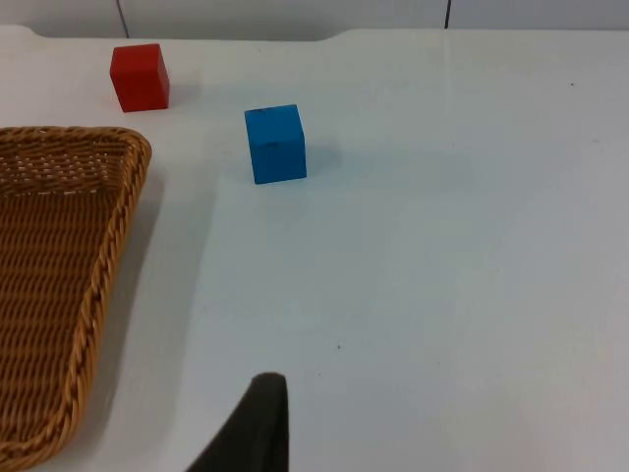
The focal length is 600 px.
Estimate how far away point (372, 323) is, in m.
0.46
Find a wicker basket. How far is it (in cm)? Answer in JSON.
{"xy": [59, 296], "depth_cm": 47.2}
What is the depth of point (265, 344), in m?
0.45
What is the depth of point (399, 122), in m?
0.62
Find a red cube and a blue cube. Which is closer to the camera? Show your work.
Red cube: pixel (139, 78), depth ≈ 61.5 cm
Blue cube: pixel (275, 144), depth ≈ 52.6 cm
Depths: 52.6 < 61.5
Closer: blue cube
